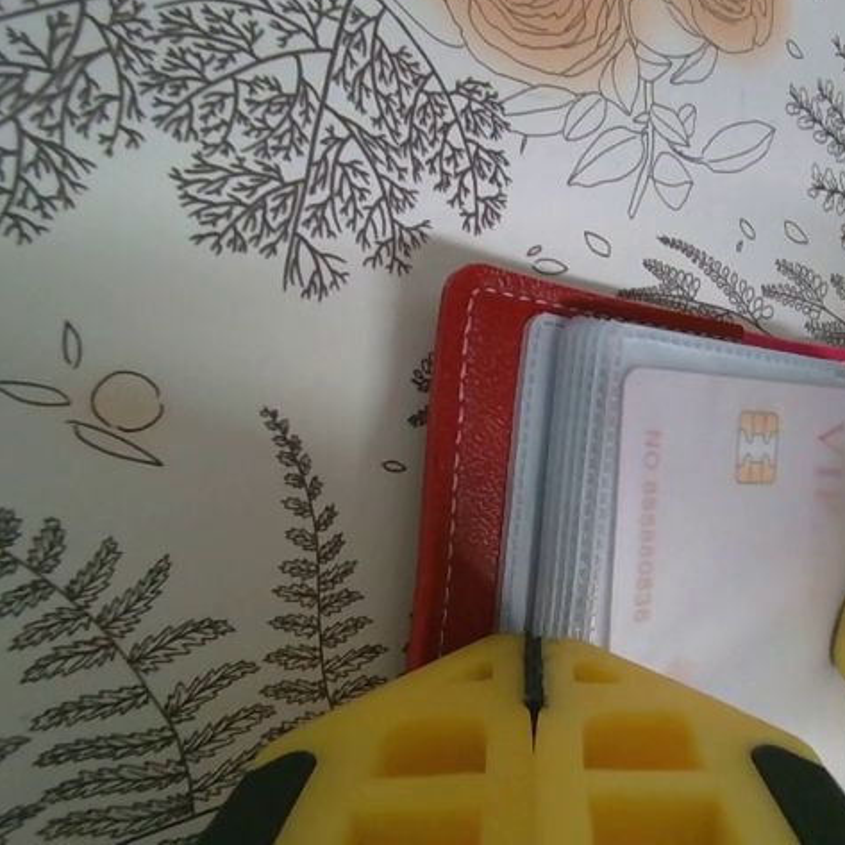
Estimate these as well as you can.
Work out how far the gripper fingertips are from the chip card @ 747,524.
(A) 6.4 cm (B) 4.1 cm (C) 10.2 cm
(B)
